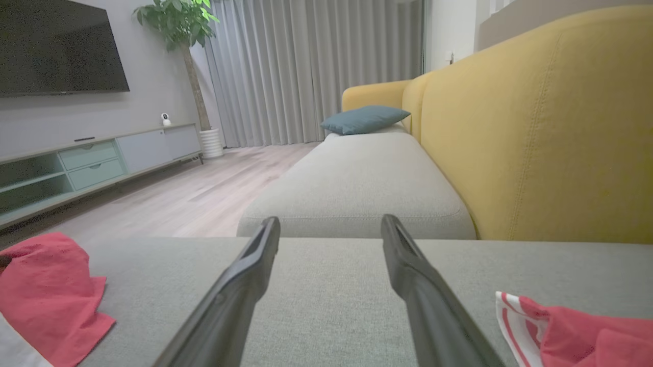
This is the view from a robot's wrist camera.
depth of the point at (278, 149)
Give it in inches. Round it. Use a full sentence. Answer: The range from the camera to the point at (278, 149) is 137 inches.
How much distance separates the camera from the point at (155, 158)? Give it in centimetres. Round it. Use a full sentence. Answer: Along the camera's viewing axis, the point at (155, 158) is 242 centimetres out.
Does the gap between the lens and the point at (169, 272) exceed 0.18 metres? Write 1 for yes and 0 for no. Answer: 1
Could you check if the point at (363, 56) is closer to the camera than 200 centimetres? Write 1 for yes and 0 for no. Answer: 0
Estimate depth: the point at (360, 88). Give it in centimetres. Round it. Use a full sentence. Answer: The point at (360, 88) is at a depth of 271 centimetres.
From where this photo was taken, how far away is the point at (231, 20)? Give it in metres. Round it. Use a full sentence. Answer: The estimated depth of the point at (231, 20) from the camera is 3.38 metres.
